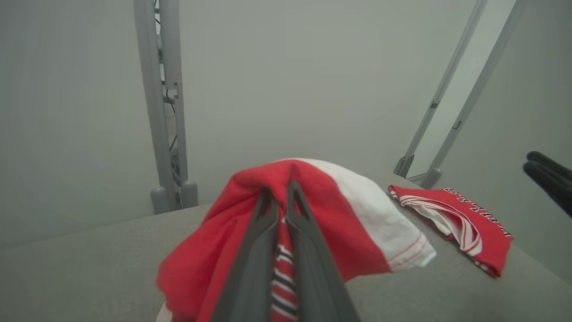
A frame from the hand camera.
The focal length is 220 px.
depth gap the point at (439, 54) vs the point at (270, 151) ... 4.8 in
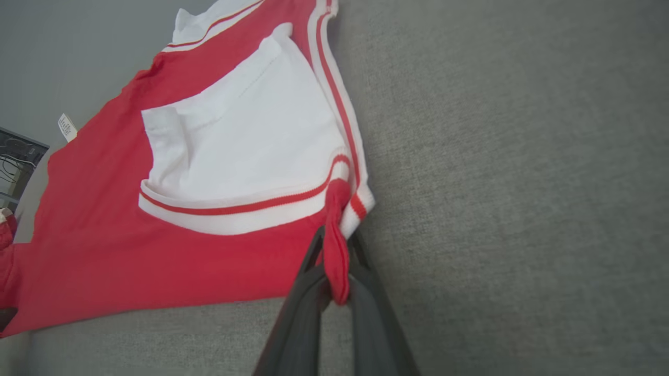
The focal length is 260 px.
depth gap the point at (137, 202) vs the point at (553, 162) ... 3.9 in
